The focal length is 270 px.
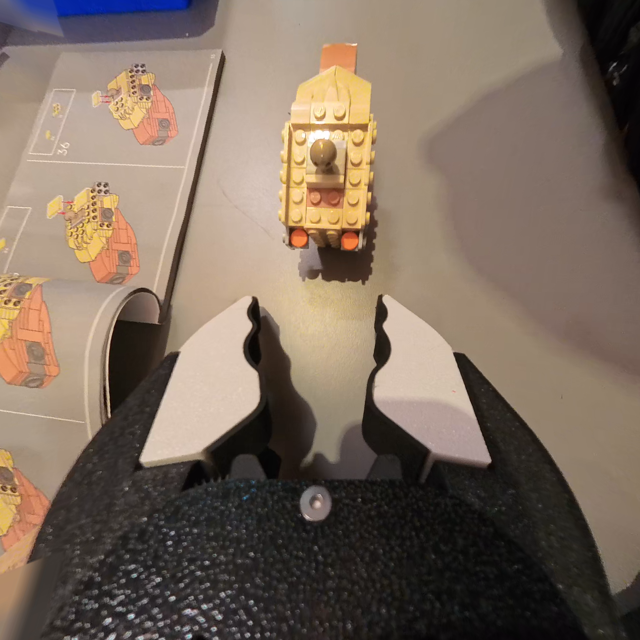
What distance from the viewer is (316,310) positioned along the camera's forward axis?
14.7cm

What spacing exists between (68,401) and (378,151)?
20.8cm

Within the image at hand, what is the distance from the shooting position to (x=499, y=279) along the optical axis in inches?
5.60

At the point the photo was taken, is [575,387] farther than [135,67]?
No

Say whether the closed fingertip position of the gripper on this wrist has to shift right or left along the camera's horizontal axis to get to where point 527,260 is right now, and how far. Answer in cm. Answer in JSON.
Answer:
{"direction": "right", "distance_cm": 11.1}

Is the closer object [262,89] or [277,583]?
[277,583]

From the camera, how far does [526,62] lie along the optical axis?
0.553 feet

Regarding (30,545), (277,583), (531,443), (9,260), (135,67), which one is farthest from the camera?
(135,67)

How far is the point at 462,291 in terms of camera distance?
0.143m

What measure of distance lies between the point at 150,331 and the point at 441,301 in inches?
6.37

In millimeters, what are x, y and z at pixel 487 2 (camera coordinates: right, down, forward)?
(113, -213, 181)

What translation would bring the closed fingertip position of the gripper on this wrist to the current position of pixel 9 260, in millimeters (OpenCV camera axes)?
(-190, -26, 22)

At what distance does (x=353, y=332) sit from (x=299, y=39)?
210mm

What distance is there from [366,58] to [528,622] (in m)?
0.260

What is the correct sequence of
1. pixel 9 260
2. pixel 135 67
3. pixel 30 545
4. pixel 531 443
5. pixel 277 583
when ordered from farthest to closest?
pixel 135 67
pixel 9 260
pixel 30 545
pixel 531 443
pixel 277 583

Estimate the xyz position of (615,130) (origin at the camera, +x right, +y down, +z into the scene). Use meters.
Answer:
(0.169, -0.109, 0.154)

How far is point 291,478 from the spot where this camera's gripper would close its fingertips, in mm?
90

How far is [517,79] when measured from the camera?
16.6cm

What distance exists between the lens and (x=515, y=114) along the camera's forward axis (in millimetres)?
162

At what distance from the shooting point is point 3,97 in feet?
0.656

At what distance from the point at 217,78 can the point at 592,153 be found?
0.780 ft

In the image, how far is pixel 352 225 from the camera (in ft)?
0.369

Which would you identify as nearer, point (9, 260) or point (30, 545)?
point (30, 545)

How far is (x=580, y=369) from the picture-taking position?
0.426 ft

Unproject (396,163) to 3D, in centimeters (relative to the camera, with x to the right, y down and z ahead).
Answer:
(4.6, -9.4, 16.2)

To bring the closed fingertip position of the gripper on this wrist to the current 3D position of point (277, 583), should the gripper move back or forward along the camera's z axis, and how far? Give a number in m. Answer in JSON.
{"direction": "back", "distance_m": 0.103}

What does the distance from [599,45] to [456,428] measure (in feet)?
0.848
